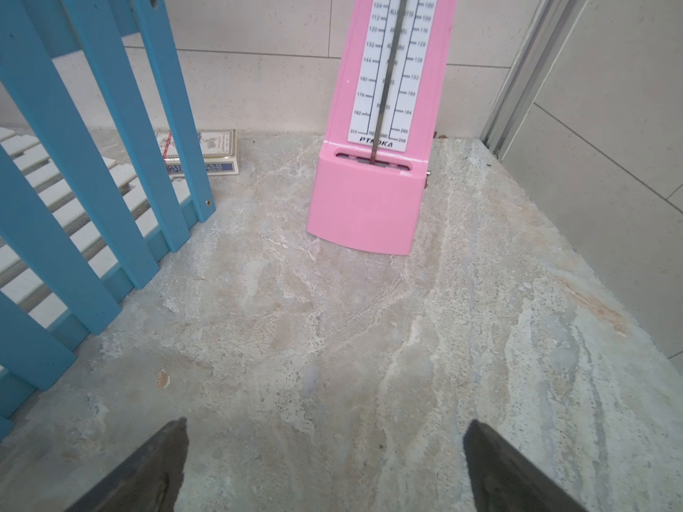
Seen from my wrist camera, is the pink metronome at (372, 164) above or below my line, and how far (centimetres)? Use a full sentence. Aligning the fingers with the pink metronome, as seen in the wrist camera, takes a vertical move of 5.8 centimetres up.
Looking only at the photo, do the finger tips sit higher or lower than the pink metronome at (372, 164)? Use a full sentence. In the photo, the finger tips appear lower than the pink metronome at (372, 164).
